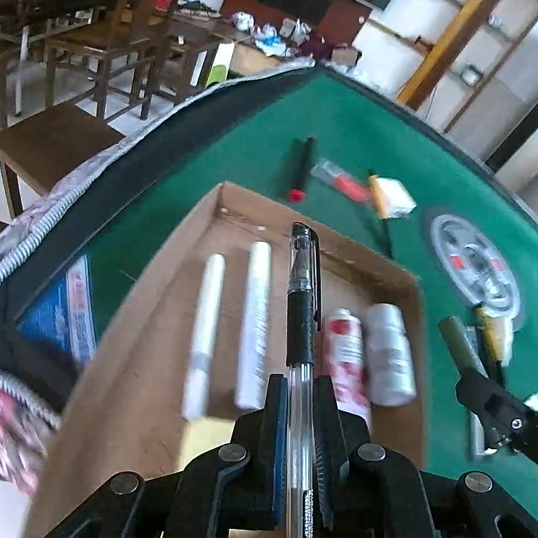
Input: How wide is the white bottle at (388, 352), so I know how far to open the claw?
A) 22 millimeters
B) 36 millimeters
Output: B)
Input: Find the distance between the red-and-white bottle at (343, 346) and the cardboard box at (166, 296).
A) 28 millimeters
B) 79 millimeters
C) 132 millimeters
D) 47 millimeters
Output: C)
